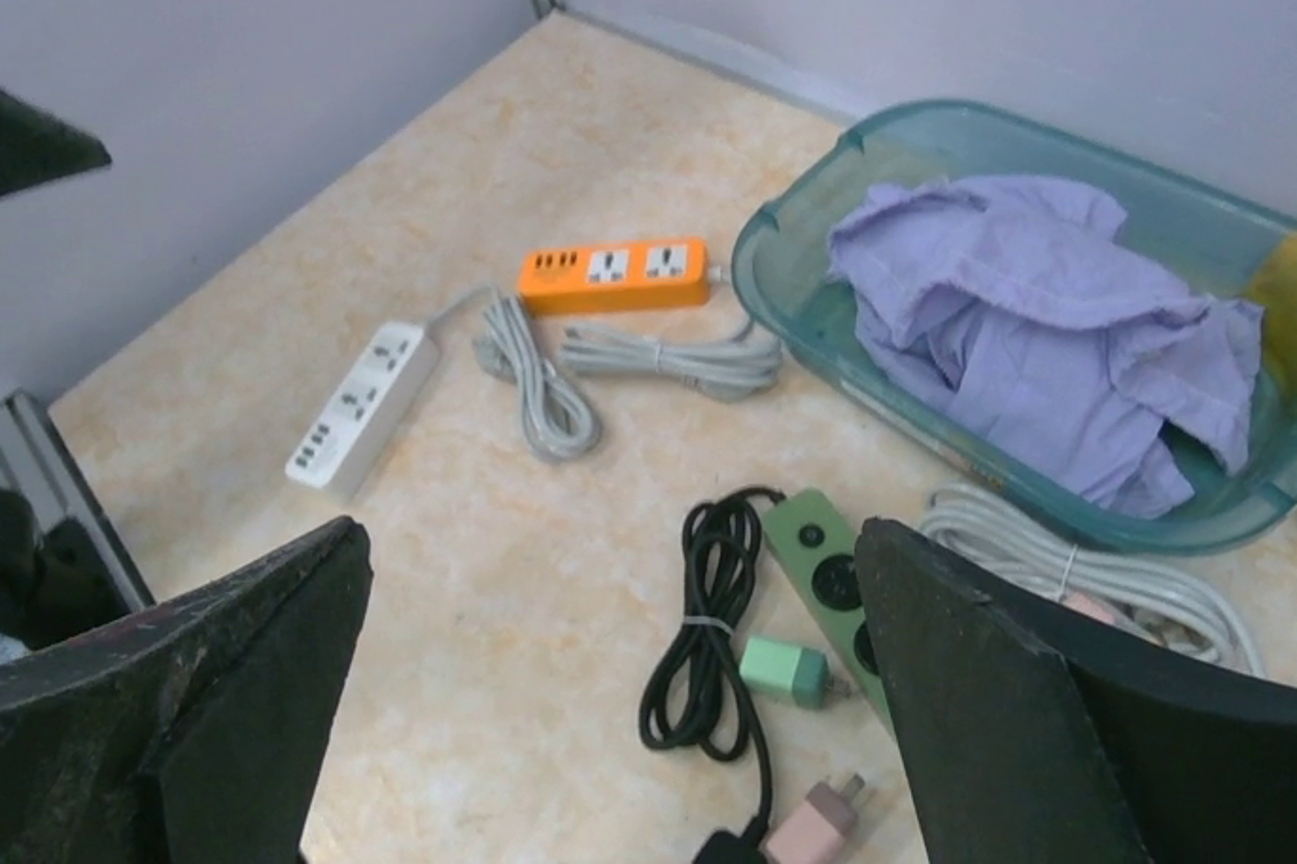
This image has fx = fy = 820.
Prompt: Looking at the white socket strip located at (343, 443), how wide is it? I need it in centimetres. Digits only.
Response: 5.8

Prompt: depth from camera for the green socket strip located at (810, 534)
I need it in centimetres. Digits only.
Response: 51.5

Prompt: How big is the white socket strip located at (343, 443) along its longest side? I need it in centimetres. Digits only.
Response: 15.5

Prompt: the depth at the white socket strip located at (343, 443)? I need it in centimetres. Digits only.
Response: 64.4

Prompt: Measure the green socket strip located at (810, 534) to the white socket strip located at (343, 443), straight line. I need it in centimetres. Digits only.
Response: 36.9

